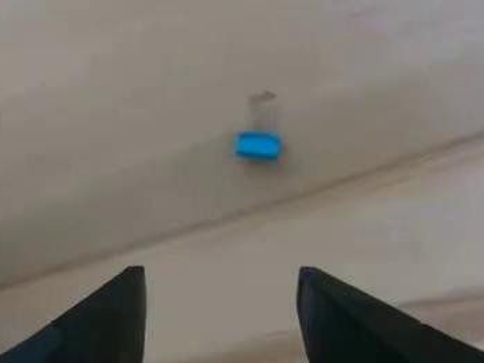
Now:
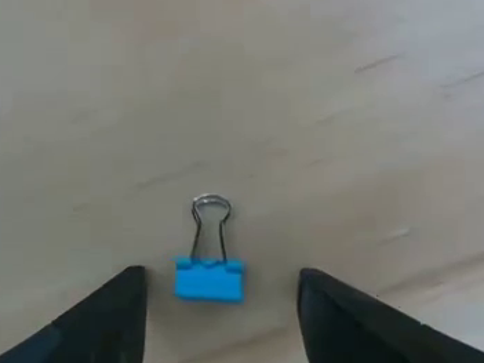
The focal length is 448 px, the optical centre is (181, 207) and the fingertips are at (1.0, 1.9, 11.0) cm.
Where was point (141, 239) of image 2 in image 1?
[214, 118]
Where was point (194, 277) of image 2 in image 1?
[249, 143]
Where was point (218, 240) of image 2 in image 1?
[270, 119]
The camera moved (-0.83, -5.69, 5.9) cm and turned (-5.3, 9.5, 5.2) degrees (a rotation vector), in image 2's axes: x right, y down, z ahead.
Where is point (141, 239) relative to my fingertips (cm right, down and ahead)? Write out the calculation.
Same point in image 1: (214, 118)
Lens distortion: small
Without the rotation = (214, 118) rotated by (5.3, -9.5, -5.2) degrees = (129, 74)
Disparity in y = 74 - 239 = -165 px
Pixels from centre = 74 - 207 = -133 px
Depth = (focal length * move down - pixels from centre * move ahead) / disparity = (448 * (-5.69) - (-133) * 5.9) / (-165) = (-2549.12 - (-784.7)) / (-165) = -1764.42 / (-165) = 10.7 cm
Right of the camera = (x - centre x) * depth / focal length = (141 - 181) * 10.7 / 448 = -1.0 cm
Down from the camera = (y - centre y) * depth / focal length = (239 - 207) * 10.7 / 448 = 0.8 cm
From the fingertips = (right, down, depth) - fingertips = (-1.0, 0.8, 10.7) - (1.0, 1.9, 11.0) = (-2.0, -1.1, -0.3) cm
If I closed now, would that point be between the fingertips? maybe
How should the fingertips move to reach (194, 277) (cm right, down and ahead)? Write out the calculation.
Same point in image 1: (249, 143)
Lens distortion: small
Without the rotation = (249, 143) rotated by (5.3, -9.5, -5.2) degrees = (167, 98)
Disparity in y = 98 - 277 = -179 px
Pixels from centre = 98 - 207 = -109 px
Depth = (focal length * move down - pixels from centre * move ahead) / disparity = (448 * (-5.69) - (-109) * 5.9) / (-179) = (-2549.12 - (-643.1)) / (-179) = -1906.02 / (-179) = 10.6 cm
Right of the camera = (x - centre x) * depth / focal length = (194 - 181) * 10.6 / 448 = 0.3 cm
Down from the camera = (y - centre y) * depth / focal length = (277 - 207) * 10.6 / 448 = 1.7 cm
From the fingertips = (right, down, depth) - fingertips = (0.3, 1.7, 10.6) - (1.0, 1.9, 11.0) = (-0.7, -0.2, -0.4) cm
If I closed now, would that point be between the fingertips? yes
